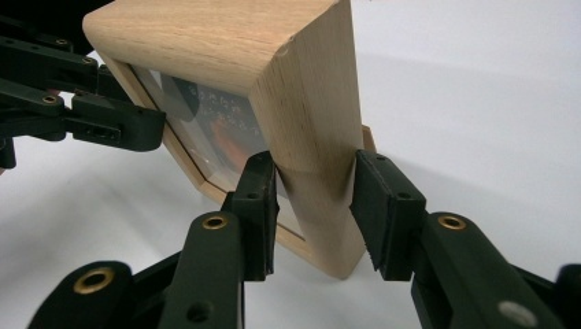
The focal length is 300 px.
Which is the more faraway one, the spot at pixel [141, 58] or the spot at pixel [570, 167]? -> In this photo, of the spot at pixel [141, 58] and the spot at pixel [570, 167], the more distant one is the spot at pixel [570, 167].
Estimate depth: the spot at pixel [437, 78]. -> From the lens, the spot at pixel [437, 78] is about 220 millimeters away.
Judging from the image, how far is the spot at pixel [300, 188] from the spot at pixel [141, 58]? -> The 3D distance between the spot at pixel [300, 188] and the spot at pixel [141, 58] comes to 65 millimeters.
Give me the depth of the spot at pixel [133, 34]. -> Looking through the camera, the spot at pixel [133, 34] is about 96 millimeters away.
camera to the spot at pixel [339, 173] distance pls -> The depth of the spot at pixel [339, 173] is 95 millimeters.
I'd like to know the distance between the spot at pixel [521, 128] and the spot at pixel [437, 78]. -> The 3D distance between the spot at pixel [521, 128] and the spot at pixel [437, 78] comes to 67 millimeters.
How long would a straight line from the spot at pixel [570, 167] to the spot at pixel [133, 34] be? -> The 3D distance between the spot at pixel [570, 167] and the spot at pixel [133, 34] comes to 209 millimeters.
Which is at less depth: the spot at pixel [521, 128] or the spot at pixel [300, 188]? -> In this photo, of the spot at pixel [521, 128] and the spot at pixel [300, 188], the one closer to the camera is the spot at pixel [300, 188].
